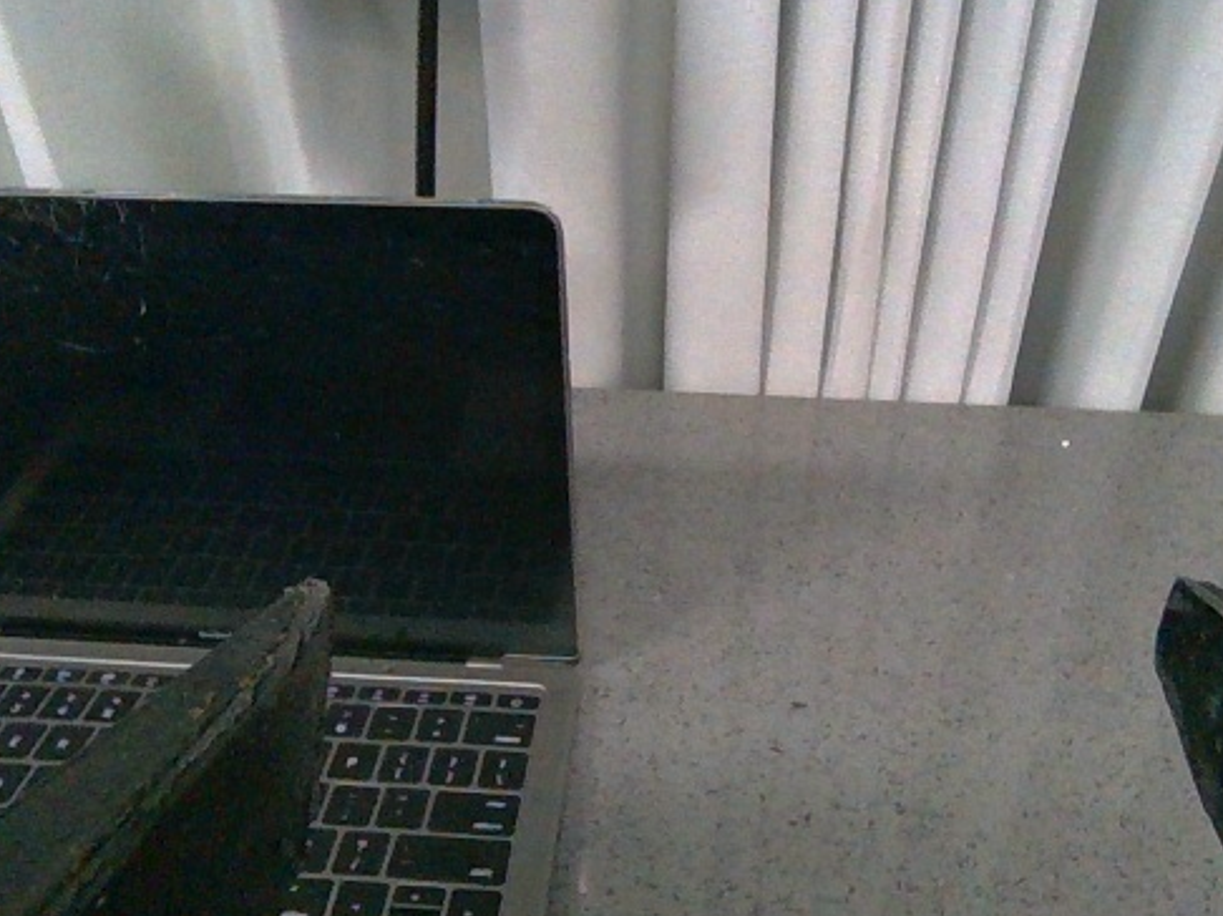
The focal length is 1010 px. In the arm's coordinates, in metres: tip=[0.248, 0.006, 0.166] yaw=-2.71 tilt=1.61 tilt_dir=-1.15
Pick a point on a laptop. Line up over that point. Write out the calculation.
Laptop: pixel (225, 479)
Going straight down, the gripper lands: below the picture
Offset right in the picture: about -0.171 m
Offset up in the picture: about 0.240 m
Picture right, in the arm's axes = (cos(yaw), sin(yaw)) = (cos(-2.71), sin(-2.71)) = (-0.908, -0.418)
Picture up, in the arm's axes = (-sin(yaw), cos(yaw)) = (0.418, -0.908)
Move = offset right * picture right + offset up * picture up = -0.171 * (-0.908, -0.418) + 0.240 * (0.418, -0.908) = (0.256, -0.146) m
Target = tip + move = (0.248, 0.006) + (0.256, -0.146) = (0.504, -0.140) m
Distance to move = sqrt(0.256^2 + (-0.146)^2) = 0.295 m
Lined up already (within 0.02 m)? 0.295 >= 0.02, so no
